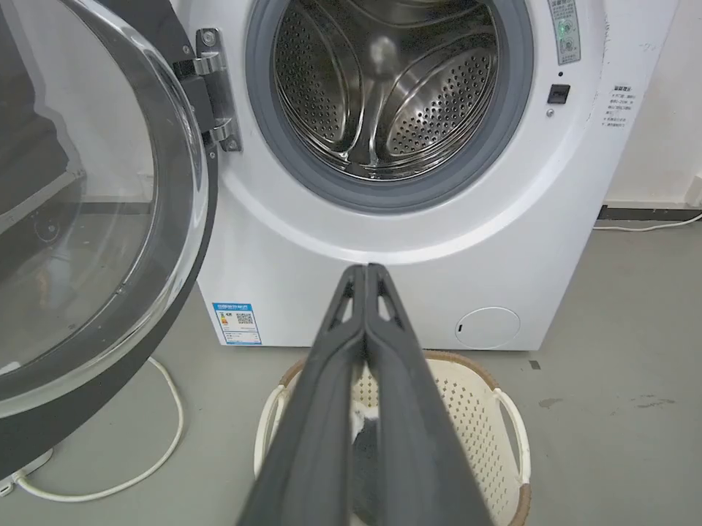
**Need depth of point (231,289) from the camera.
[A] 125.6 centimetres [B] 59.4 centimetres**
[B]

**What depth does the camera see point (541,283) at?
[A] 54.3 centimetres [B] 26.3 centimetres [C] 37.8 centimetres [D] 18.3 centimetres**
[A]

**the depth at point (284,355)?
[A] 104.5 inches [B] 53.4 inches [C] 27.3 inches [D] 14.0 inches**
[C]

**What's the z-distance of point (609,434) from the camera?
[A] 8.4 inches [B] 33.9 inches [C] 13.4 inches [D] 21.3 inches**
[D]

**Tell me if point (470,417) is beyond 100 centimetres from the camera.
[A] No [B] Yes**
[A]

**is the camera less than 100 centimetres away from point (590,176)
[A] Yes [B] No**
[A]

